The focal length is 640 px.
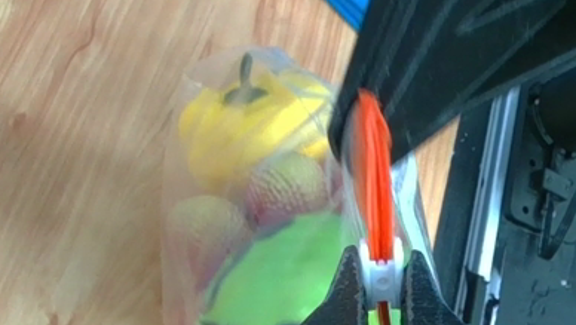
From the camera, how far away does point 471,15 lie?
0.13 metres

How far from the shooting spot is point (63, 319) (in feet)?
1.12

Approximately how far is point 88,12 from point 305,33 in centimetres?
13.5

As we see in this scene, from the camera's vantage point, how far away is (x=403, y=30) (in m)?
0.13

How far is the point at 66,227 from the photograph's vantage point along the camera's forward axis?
0.35m

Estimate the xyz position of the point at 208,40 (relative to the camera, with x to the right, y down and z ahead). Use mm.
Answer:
(-47, -75, 414)

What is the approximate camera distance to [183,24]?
16.19 inches

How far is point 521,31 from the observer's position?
0.493 ft

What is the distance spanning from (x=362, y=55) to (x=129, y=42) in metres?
0.28

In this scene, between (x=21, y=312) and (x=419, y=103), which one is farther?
(x=21, y=312)

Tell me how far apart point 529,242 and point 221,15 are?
0.895 feet

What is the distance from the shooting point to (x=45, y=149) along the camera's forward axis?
0.36m

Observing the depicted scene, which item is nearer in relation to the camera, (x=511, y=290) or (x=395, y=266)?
(x=395, y=266)

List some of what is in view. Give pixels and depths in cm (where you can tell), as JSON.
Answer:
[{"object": "zip strip", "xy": [374, 159], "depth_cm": 13.3}, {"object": "yellow fruit", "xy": [248, 115]}]

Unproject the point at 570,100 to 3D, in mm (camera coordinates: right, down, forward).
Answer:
(211, -47, 454)

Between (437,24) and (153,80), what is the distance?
287mm

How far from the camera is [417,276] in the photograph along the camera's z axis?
0.13 meters
